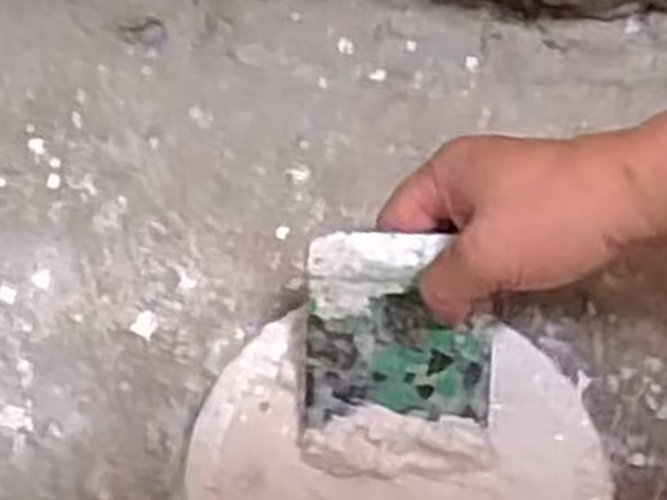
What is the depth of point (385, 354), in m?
0.496
